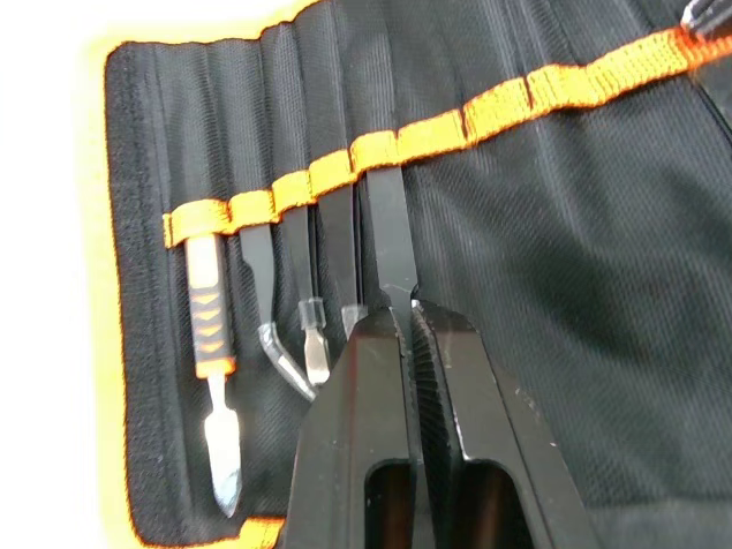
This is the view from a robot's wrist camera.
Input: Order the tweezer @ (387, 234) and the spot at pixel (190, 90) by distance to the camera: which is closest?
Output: tweezer @ (387, 234)
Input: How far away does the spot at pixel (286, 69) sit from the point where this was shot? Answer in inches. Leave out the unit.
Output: 5.1
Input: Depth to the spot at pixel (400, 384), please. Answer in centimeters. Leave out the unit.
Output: 6.6
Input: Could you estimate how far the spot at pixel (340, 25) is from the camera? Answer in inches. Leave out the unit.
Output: 5.0
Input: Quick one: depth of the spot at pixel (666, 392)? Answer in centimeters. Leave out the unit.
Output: 8.5
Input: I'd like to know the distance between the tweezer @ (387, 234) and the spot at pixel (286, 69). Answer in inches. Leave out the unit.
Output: 2.4
